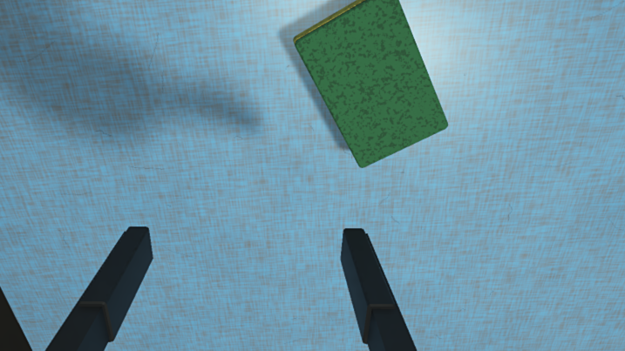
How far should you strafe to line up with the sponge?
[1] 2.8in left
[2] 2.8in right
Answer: 2
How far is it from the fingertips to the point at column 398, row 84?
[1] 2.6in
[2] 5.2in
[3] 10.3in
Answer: 2
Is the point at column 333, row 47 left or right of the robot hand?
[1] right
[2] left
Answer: 1
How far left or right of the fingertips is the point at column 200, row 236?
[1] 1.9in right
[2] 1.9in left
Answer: 2
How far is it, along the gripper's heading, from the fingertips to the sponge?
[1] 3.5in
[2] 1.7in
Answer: 1
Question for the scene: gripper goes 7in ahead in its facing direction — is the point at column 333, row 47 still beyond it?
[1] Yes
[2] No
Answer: 2
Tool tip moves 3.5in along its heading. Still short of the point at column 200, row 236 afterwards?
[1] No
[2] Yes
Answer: 2
